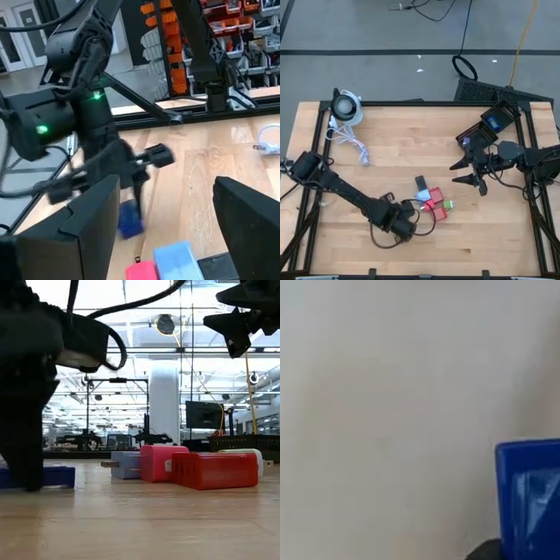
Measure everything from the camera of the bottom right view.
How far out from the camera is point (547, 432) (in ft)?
0.36

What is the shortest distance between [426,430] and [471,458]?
0.01m

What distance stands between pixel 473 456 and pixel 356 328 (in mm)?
40

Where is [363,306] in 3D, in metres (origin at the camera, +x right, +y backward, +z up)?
(-0.012, -0.122, 0.026)

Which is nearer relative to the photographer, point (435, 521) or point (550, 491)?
point (550, 491)

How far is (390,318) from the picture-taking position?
12.0 centimetres

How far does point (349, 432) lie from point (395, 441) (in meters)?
0.01

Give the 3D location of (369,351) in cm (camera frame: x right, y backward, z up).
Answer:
(-1.1, -12.2, 1.6)

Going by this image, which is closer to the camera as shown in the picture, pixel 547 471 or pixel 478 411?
pixel 547 471

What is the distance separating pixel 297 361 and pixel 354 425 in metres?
0.02

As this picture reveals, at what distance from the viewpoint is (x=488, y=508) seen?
11.4cm

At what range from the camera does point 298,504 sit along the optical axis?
129mm

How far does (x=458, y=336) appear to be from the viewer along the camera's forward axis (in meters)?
0.12

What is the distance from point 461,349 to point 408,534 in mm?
46

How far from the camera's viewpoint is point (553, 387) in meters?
0.11

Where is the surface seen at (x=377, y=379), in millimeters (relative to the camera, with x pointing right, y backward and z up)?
(-9, -122, 9)

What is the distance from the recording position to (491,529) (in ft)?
0.37

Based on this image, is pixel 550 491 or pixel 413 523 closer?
pixel 550 491

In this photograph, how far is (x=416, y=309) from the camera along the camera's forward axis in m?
0.12

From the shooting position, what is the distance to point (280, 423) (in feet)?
0.43
